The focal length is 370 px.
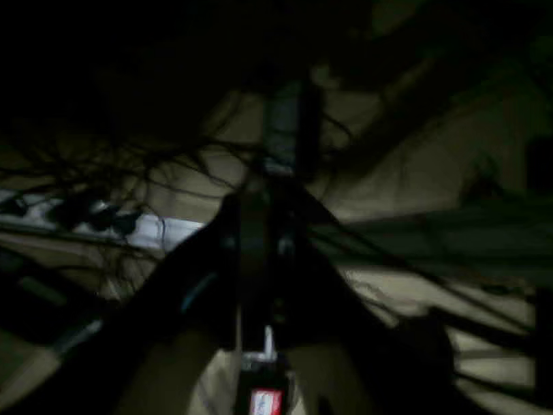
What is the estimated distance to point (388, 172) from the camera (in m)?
0.93

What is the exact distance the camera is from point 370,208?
2.976ft

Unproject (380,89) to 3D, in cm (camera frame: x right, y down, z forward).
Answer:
(24.8, -28.4, 92.5)

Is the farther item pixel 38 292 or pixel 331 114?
pixel 331 114

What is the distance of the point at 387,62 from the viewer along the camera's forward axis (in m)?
0.94

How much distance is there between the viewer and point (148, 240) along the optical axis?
2.088 ft

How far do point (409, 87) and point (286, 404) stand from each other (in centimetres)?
78.1

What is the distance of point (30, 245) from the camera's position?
0.59m

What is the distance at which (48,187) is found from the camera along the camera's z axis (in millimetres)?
604

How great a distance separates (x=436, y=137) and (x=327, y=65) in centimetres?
34.1

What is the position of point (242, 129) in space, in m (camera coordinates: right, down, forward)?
(-0.071, -0.160, 0.768)

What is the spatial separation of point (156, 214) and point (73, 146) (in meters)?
0.19

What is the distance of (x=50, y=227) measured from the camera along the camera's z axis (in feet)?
1.78

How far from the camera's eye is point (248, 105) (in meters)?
0.78

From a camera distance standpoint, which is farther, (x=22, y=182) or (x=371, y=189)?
(x=371, y=189)

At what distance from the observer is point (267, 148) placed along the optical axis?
782 millimetres

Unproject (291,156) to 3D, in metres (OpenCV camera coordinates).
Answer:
(0.031, -0.109, 0.804)

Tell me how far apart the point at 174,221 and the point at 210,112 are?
23.3cm

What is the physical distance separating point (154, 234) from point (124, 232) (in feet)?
0.22

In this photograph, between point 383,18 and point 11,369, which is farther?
point 383,18

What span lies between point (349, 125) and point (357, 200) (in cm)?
17.8
